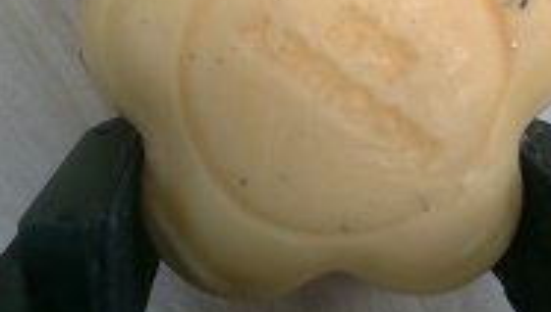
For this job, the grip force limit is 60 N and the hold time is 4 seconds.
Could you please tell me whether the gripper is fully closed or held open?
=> Held open, around an object
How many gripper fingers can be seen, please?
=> There are two gripper fingers in view.
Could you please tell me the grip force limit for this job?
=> 60 N
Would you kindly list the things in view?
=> Yellow scalloped object, dark gripper fingers, pale grey surface
Which lies at a shorter distance from the camera: the surface at (x=222, y=172) or the surface at (x=328, y=292)?
=> surface at (x=222, y=172)
